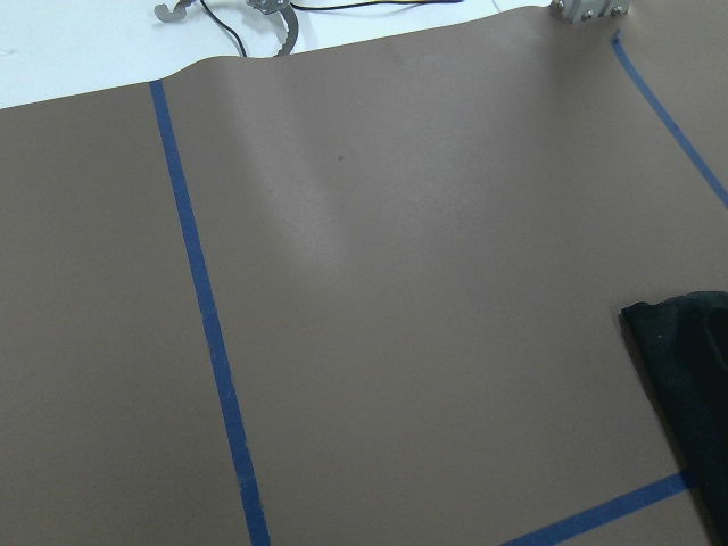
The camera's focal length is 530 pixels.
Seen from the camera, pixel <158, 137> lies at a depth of 15.8 inches.
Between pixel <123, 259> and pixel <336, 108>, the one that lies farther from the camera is pixel <336, 108>.
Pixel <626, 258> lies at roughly 14.9 inches from the camera.
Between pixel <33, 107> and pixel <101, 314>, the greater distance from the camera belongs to pixel <33, 107>.
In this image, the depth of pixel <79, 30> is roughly 23.2 inches.
